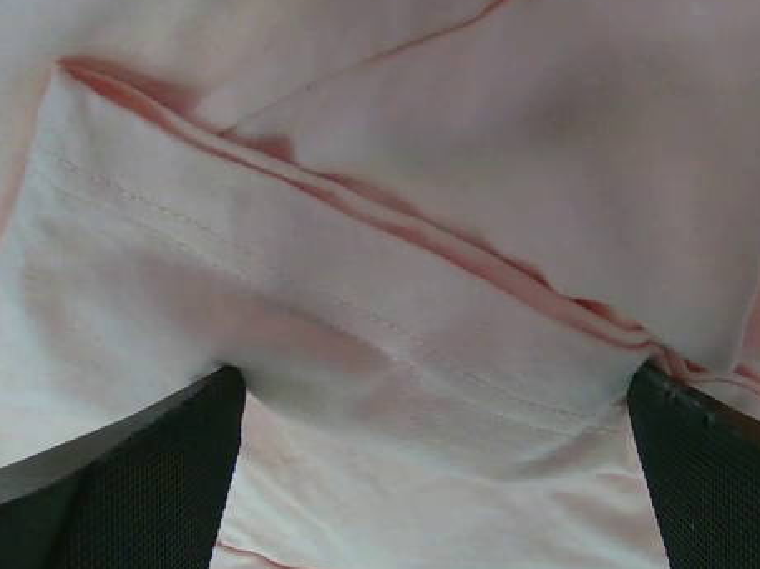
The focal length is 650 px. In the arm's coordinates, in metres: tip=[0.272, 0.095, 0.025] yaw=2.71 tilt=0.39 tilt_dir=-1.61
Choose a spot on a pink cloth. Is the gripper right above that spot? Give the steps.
Pink cloth: at (417, 324)
Where the gripper would land: (437, 391)
Gap right in the picture ≈ -0.004 m
Gap up in the picture ≈ 0.019 m
Picture right, in the arm's axes = (cos(yaw), sin(yaw)) = (cos(2.71), sin(2.71)) = (-0.908, 0.418)
Picture up, in the arm's axes = (-sin(yaw), cos(yaw)) = (-0.418, -0.908)
Move = gap right · picture right + gap up · picture up = -0.004 · (-0.908, 0.418) + 0.019 · (-0.418, -0.908) = (-0.004, -0.019) m
Goal = tip + move = (0.272, 0.095) + (-0.004, -0.019) = (0.268, 0.076) m
Distance to move = √((-0.004)² + (-0.019)²) = 0.019 m
Lined up (within 0.02 m)? 0.019 < 0.02, so yes
